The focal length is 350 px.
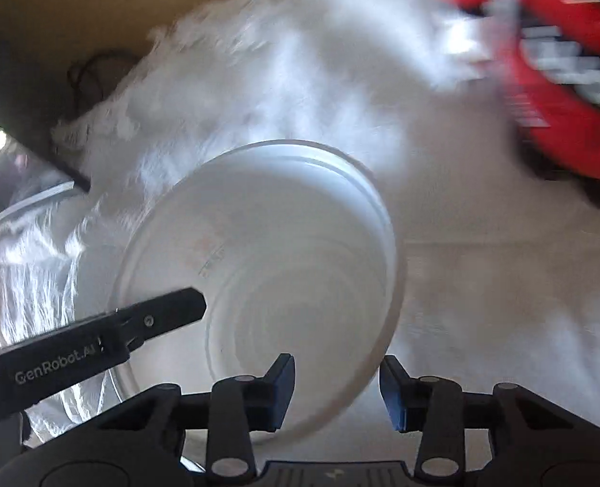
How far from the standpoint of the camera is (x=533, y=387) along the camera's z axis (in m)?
0.151

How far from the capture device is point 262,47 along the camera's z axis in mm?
206

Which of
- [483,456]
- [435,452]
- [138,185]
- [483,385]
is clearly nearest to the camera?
[435,452]

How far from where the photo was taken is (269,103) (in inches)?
8.89

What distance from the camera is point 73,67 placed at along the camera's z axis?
0.300 metres

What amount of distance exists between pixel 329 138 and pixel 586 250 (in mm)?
169

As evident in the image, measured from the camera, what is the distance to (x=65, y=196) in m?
0.275

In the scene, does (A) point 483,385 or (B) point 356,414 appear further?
(B) point 356,414

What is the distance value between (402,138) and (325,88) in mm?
56

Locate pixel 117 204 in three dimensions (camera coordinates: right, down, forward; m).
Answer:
(-0.159, -0.037, 0.282)

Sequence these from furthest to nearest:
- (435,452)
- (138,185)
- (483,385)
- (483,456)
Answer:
(138,185), (483,385), (483,456), (435,452)

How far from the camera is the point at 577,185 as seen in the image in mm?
166

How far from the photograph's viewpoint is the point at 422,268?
7.78 inches

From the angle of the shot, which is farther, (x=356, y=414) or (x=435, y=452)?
(x=356, y=414)

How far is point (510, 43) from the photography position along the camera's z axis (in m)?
0.106

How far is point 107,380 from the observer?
0.271 meters

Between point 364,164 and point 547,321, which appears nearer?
point 547,321

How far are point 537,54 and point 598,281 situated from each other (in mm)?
133

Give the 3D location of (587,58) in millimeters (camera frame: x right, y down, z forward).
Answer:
(87, -62, 73)

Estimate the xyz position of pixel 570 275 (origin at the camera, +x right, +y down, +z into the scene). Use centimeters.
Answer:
(15.0, 1.5, 15.7)

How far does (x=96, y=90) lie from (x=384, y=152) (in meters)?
0.306

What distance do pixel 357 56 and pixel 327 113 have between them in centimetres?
4.1

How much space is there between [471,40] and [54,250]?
39.4cm
